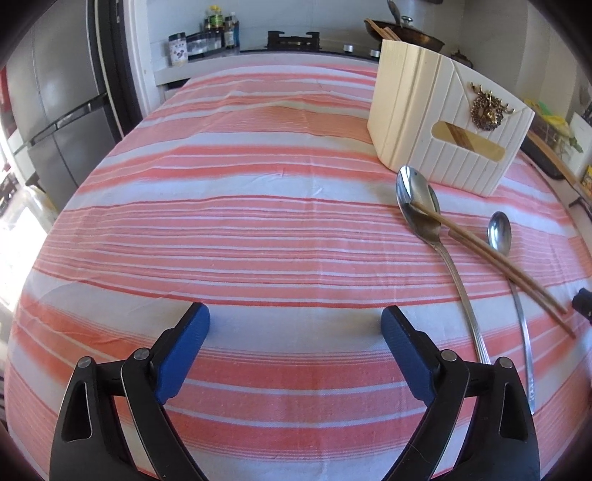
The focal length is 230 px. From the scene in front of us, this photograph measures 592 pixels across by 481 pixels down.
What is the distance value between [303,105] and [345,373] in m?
0.33

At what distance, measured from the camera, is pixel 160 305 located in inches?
4.49

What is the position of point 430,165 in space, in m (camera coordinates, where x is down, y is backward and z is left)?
(-0.076, -0.181, -0.131)

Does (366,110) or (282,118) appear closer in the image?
(282,118)

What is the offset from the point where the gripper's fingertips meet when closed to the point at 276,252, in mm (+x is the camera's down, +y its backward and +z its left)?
(-30, -9, 10)

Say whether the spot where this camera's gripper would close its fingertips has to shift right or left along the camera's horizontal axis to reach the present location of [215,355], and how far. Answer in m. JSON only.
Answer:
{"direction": "left", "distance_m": 0.039}

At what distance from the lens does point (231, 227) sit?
0.15m

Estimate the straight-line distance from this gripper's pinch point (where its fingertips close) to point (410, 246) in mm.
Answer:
90

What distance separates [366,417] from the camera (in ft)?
0.27

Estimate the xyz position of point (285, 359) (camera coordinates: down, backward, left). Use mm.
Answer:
(56, -102, 4)

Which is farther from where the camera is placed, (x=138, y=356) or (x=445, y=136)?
(x=445, y=136)

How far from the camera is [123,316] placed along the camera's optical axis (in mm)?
106

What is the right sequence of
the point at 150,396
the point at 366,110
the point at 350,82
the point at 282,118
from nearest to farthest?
the point at 150,396
the point at 282,118
the point at 366,110
the point at 350,82

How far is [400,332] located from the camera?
0.09 m

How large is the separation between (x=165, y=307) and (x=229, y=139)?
0.607 feet

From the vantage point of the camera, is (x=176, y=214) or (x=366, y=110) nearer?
(x=176, y=214)

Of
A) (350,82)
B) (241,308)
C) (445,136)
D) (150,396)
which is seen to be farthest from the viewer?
(350,82)

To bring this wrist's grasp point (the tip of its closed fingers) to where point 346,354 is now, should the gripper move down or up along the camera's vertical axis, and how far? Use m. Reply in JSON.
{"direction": "down", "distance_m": 0.020}

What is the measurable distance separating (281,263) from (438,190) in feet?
0.56

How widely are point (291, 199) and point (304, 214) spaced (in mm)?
17

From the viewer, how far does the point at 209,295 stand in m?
0.12

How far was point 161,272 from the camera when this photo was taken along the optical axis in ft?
0.42

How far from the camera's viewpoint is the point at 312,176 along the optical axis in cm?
18.6

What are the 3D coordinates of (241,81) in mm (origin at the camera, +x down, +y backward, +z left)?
(-354, -396, 113)

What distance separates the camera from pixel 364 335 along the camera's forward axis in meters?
0.11

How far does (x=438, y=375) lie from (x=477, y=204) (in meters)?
0.21

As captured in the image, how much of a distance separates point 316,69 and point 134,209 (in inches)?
20.54
